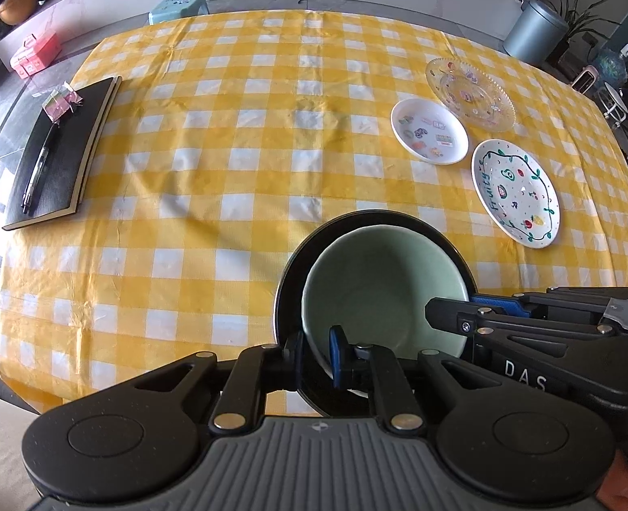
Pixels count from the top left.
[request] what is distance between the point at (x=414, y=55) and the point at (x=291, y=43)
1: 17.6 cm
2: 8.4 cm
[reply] 1
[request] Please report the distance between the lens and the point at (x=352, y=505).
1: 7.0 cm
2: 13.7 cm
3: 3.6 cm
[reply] 3
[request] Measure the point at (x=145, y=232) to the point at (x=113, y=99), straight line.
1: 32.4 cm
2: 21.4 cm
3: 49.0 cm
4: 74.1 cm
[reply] 2
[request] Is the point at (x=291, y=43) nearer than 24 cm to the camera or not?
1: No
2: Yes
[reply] 1
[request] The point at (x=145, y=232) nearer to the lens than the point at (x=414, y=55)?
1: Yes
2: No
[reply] 1
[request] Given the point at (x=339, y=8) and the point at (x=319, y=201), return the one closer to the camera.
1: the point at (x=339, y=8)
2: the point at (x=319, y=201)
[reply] 2
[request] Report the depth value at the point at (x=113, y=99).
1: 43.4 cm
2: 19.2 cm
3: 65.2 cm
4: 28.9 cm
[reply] 4
